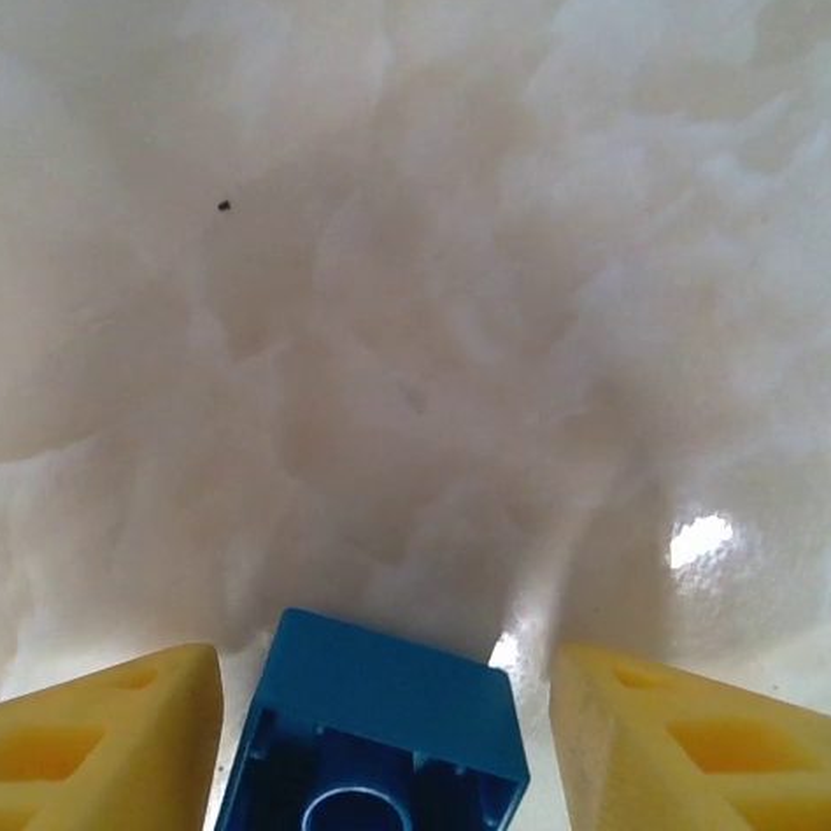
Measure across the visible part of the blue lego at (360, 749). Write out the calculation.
Actual size ≈ 3.2 cm
Edges: (247, 716), (521, 796)
Size in pixels = √((521 - 247)² + (796 - 716)²) = 285 px
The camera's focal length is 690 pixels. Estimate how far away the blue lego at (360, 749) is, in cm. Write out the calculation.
Distance = focal length · actual size / size in pixels = 690 · 3.2 / 285 = 7.7 cm
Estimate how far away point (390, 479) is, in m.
0.091
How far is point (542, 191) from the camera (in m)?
0.080
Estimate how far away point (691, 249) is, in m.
0.081
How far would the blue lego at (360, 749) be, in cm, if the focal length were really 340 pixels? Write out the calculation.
Distance = focal length · actual size / size in pixels = 340 · 3.2 / 285 = 3.8 cm
